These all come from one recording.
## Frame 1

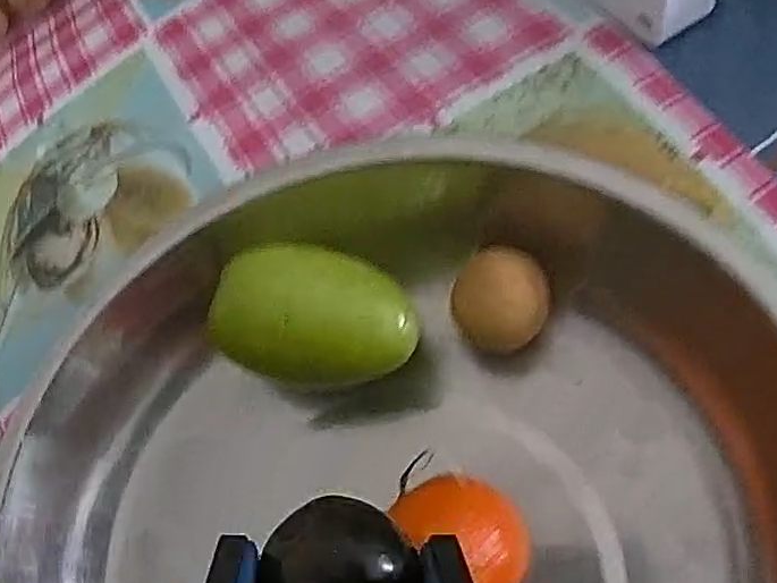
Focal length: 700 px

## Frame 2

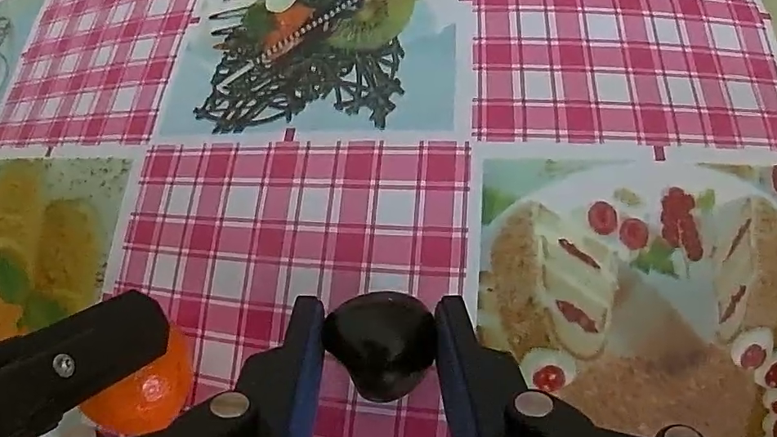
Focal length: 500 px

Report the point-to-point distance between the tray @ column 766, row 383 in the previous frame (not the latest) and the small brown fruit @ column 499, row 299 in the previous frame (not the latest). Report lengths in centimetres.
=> around 6.7 centimeters
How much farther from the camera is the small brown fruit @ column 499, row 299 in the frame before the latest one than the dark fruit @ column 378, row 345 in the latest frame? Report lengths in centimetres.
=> 5.6 centimeters
